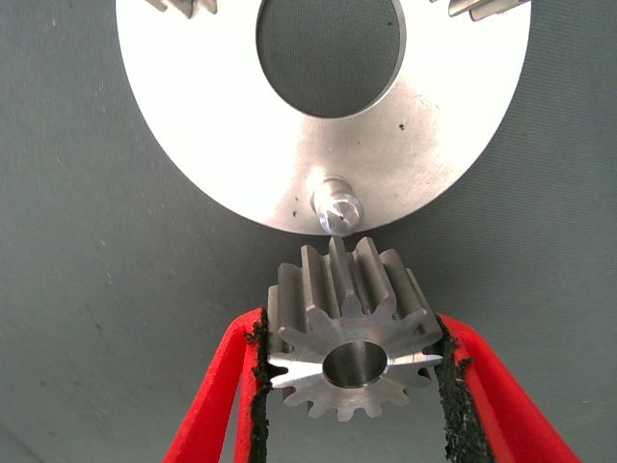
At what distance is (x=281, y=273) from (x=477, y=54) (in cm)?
10.3

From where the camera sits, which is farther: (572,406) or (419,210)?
(572,406)

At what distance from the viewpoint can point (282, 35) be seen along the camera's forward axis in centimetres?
12.6

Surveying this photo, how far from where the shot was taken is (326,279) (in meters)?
0.089

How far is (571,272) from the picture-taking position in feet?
0.558

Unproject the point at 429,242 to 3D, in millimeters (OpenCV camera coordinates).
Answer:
(48, 3, 158)

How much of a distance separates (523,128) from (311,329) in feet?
0.400

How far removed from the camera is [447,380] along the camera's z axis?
0.271 ft

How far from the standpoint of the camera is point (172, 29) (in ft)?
0.385

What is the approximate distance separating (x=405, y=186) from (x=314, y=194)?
35mm

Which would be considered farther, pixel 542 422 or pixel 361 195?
pixel 361 195

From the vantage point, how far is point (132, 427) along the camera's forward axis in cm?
17.3

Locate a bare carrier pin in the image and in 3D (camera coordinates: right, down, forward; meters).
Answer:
[336, 204], at (0.007, -0.010, 0.120)

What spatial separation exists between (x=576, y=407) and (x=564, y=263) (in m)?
0.088

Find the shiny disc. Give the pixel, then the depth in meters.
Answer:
[211, 125], 0.128 meters

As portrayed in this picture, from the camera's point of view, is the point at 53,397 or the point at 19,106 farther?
the point at 53,397

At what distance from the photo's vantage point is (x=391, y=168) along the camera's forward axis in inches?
5.47

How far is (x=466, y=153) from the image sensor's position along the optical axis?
14.0 cm

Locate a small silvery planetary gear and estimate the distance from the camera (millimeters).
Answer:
[352,359], 91 millimeters

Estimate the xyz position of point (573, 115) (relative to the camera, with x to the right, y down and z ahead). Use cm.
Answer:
(10.2, -4.7, 14.6)
